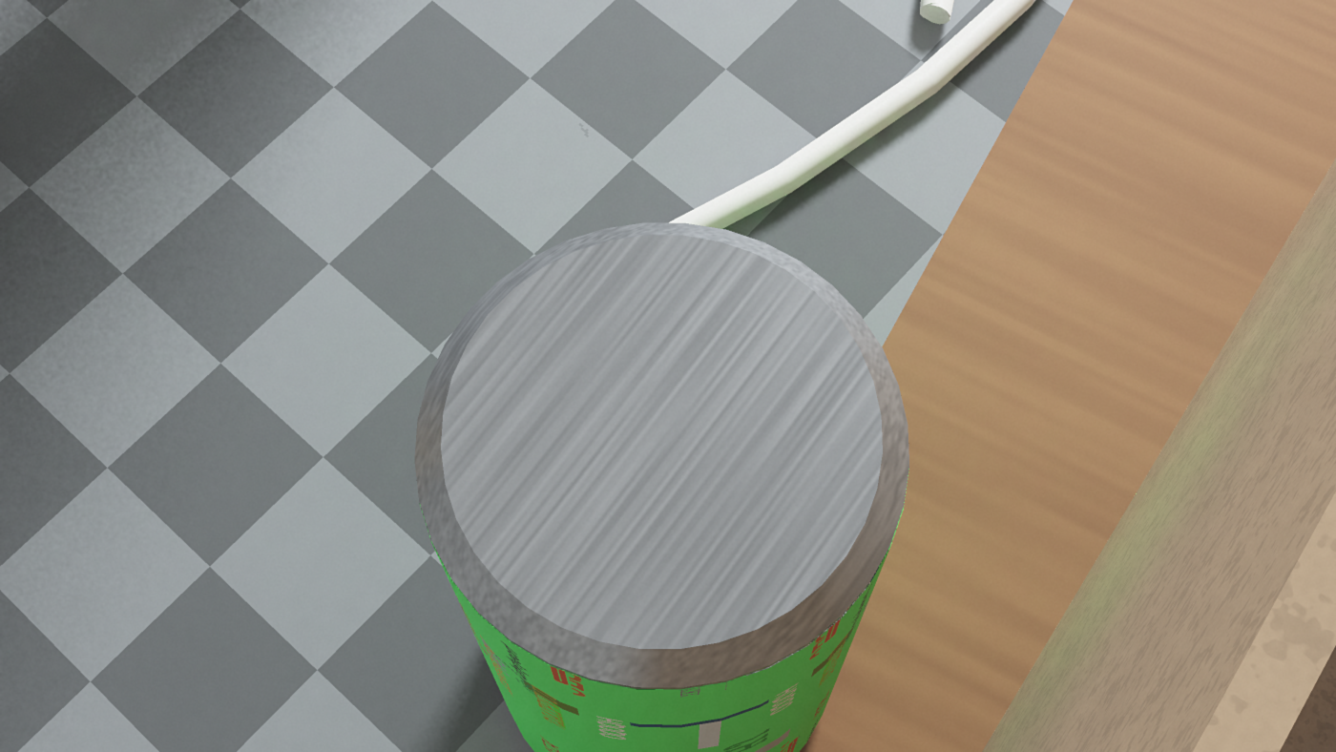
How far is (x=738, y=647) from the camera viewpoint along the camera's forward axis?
0.213 m

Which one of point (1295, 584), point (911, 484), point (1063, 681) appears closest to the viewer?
point (1295, 584)

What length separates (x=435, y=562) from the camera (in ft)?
1.124

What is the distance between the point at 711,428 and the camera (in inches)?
8.77

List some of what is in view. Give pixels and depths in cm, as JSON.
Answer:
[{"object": "can", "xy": [662, 489], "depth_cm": 22.0}]

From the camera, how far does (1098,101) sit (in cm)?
38.2

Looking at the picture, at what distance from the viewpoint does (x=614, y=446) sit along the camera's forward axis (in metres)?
0.222

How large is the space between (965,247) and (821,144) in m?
0.039

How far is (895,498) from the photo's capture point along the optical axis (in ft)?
0.728

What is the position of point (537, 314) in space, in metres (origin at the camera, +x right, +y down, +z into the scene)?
(-0.018, -0.008, 0.229)

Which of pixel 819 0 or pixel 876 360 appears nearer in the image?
pixel 876 360

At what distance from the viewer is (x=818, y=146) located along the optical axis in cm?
37.1

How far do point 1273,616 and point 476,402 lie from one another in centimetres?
13.0

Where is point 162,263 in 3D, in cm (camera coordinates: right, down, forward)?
(-11.0, -2.4, 36.9)

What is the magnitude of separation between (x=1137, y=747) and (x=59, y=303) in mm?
289

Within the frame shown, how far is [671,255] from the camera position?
0.233 metres

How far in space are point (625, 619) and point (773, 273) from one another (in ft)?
0.171

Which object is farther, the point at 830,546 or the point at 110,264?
the point at 110,264
